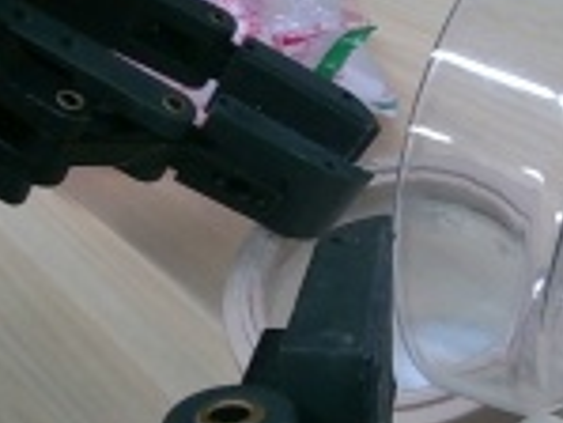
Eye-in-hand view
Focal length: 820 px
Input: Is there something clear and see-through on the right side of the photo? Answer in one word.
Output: Yes
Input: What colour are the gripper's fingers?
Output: The gripper's fingers are black.
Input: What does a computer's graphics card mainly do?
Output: A graphics card mainly processes and produces the images shown on the screen.
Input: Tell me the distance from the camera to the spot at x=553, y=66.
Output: about 94 millimeters
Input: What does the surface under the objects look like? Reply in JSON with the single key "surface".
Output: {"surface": "light wood-grain"}
